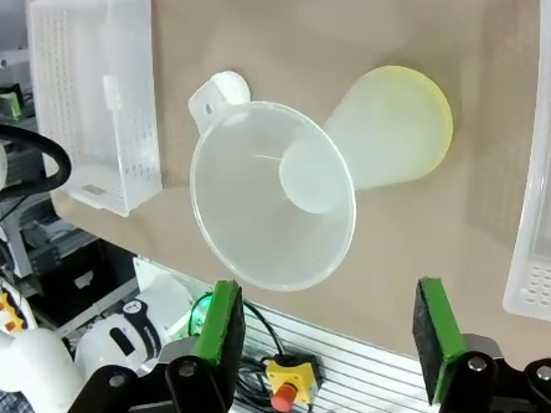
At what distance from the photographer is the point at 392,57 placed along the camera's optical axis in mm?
376

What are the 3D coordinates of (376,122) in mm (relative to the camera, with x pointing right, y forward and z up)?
(69, 295, 57)

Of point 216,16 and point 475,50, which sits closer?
point 475,50

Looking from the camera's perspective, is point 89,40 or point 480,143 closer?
point 480,143

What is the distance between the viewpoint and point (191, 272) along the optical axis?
656 millimetres

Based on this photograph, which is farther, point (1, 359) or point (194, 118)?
point (1, 359)

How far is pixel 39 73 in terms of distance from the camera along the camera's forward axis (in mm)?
596

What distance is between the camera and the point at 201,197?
0.251 metres

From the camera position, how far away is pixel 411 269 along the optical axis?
44.6 cm

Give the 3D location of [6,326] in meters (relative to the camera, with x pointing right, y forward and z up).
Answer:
(-1.187, 1.673, -0.535)

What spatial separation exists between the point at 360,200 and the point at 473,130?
138 millimetres

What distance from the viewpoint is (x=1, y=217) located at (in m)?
1.529

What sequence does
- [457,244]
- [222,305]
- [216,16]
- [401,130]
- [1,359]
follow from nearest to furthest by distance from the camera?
[222,305] < [401,130] < [457,244] < [216,16] < [1,359]

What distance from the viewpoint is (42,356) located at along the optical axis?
25.24 inches

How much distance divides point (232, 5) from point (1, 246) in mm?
1668

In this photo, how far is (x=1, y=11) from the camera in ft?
8.642

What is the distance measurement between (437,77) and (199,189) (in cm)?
23.7

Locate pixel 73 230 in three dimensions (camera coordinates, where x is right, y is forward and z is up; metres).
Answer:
(-0.938, 1.936, -0.117)

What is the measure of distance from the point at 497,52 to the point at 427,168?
0.116 meters

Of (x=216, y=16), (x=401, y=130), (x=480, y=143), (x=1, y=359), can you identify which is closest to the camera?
(x=401, y=130)

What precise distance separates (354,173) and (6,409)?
265.9 cm

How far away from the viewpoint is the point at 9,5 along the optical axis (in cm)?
256.4

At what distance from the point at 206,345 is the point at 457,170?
13.09 inches
